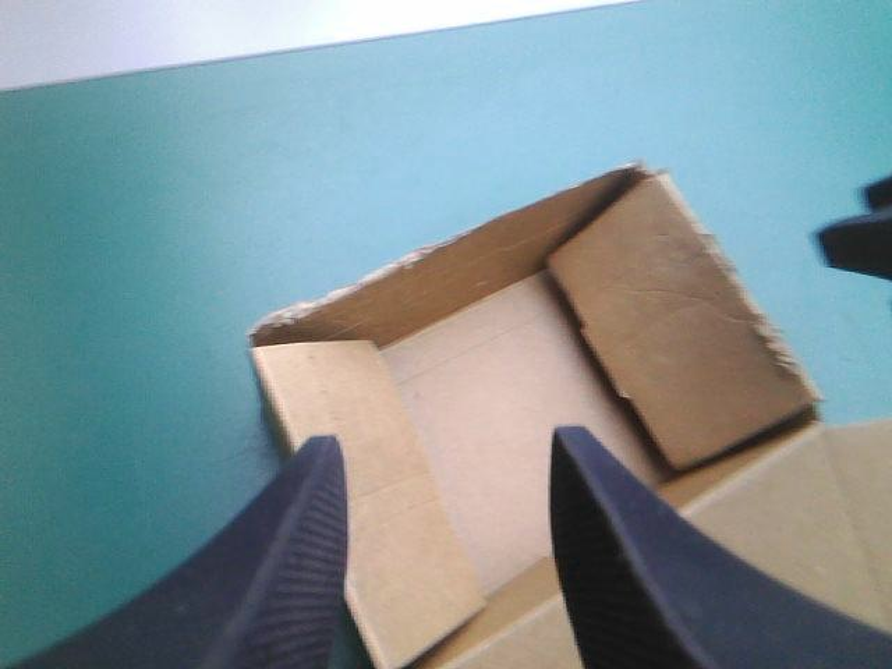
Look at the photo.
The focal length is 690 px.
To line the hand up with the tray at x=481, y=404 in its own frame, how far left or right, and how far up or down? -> Right by 30 millimetres / down by 171 millimetres.
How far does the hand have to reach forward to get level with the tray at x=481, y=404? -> ~330 millimetres.
